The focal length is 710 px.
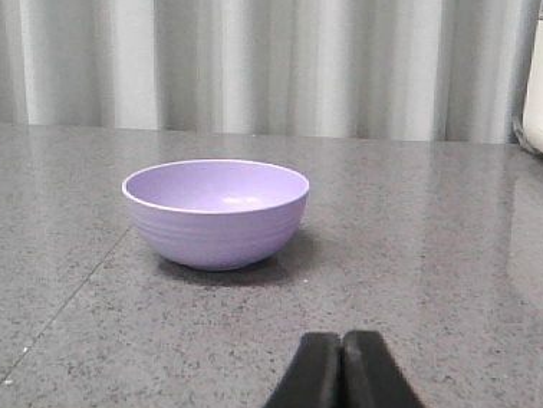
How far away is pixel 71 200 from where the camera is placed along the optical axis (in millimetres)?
682

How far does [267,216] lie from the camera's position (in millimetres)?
481

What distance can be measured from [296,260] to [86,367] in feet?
0.626

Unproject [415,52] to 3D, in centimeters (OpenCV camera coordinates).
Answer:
(19.2, -20.2, 93.6)

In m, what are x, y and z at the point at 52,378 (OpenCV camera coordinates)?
(-0.113, 0.091, 0.390)

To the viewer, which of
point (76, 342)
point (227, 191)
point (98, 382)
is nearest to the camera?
point (98, 382)

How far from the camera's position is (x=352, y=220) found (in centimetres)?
63.2

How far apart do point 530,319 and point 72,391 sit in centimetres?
27.8

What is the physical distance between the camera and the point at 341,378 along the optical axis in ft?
0.325

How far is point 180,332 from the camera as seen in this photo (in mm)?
436

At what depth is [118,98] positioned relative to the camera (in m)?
1.002

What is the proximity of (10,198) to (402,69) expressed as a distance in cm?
52.3

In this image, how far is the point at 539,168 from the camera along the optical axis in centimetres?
81.6

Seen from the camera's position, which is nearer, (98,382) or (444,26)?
(98,382)

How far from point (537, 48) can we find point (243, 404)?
2.109 feet

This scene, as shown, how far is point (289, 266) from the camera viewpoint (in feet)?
1.743

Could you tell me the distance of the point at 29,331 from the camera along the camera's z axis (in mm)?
440

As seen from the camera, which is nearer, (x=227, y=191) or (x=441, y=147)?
(x=227, y=191)

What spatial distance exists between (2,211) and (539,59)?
607 mm

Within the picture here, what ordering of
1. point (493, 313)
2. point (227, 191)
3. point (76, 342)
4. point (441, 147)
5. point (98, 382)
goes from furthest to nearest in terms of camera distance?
point (441, 147)
point (227, 191)
point (493, 313)
point (76, 342)
point (98, 382)

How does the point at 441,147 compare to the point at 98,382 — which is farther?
the point at 441,147

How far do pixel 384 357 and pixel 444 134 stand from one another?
91.4 centimetres

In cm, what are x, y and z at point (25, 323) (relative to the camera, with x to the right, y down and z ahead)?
(-14.7, 7.2, 45.0)
